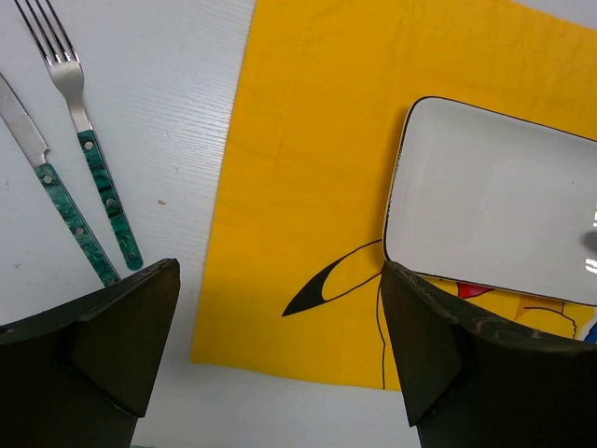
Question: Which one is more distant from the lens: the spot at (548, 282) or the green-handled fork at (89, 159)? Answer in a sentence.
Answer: Of the two, the spot at (548, 282) and the green-handled fork at (89, 159), the farther is the spot at (548, 282).

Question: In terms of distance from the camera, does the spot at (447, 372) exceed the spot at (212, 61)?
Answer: No

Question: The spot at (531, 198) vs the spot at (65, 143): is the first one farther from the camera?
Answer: Yes

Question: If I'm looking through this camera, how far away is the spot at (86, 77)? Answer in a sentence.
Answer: Measured from the camera, the spot at (86, 77) is 28.7 centimetres away.

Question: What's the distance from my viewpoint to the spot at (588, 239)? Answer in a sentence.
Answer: The range from the camera to the spot at (588, 239) is 36.0 centimetres.

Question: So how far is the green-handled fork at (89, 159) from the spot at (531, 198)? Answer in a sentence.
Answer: The green-handled fork at (89, 159) and the spot at (531, 198) sit about 39.4 centimetres from each other.

